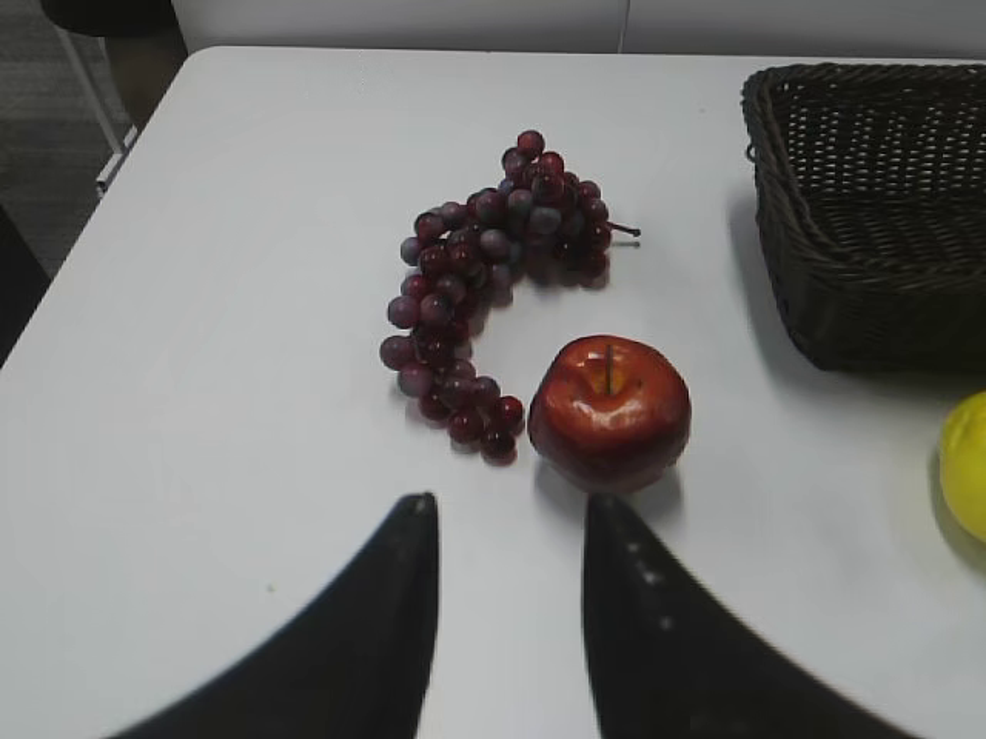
Question: How far does the hand have to reach forward to get level with the dark red apple? A rough figure will do.
Answer: 19cm

Question: How far does the hand have to reach forward to get level with the grape? A rough figure will do.
Answer: 35cm

Question: Give me the side offset to the dark red apple, measured from the fingertips. A rough figure will do.
Answer: right: 5cm

Question: aligned with the grape within 3cm? (Y/N)
Answer: N

